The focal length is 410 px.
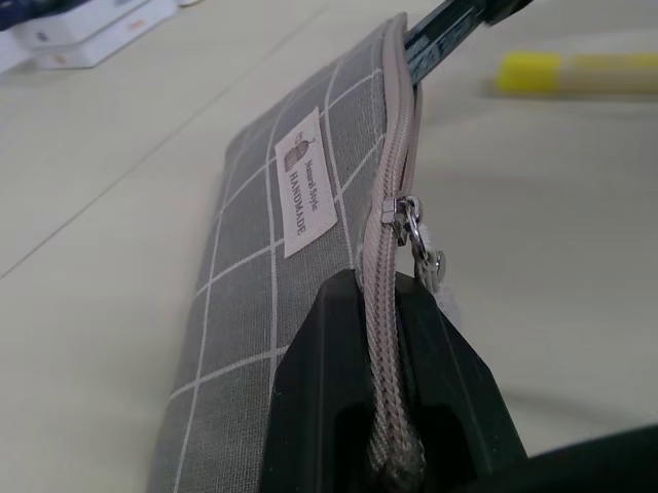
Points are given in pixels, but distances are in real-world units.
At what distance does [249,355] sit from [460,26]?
0.147 m

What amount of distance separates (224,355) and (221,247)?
0.194ft

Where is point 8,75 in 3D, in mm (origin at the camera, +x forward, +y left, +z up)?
(509, 409, 220)

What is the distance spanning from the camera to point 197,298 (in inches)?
7.06

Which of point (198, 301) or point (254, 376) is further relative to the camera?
point (198, 301)

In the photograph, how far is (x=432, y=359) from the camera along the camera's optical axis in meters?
0.062

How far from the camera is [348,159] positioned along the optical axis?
127mm

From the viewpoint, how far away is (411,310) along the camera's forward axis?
0.230ft

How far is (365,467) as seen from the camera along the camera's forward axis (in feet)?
0.200

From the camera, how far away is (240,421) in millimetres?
110

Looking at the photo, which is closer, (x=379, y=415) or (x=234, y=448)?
(x=379, y=415)

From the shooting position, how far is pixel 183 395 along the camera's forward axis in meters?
0.142

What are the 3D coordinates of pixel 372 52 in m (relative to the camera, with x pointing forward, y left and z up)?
(0.149, -0.016, 0.072)

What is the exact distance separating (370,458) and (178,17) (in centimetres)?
61.4

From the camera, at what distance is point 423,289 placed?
76 millimetres

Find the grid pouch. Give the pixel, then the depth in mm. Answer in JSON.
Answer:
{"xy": [267, 267], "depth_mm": 140}

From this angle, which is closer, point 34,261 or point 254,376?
point 254,376

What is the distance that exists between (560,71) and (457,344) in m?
0.240
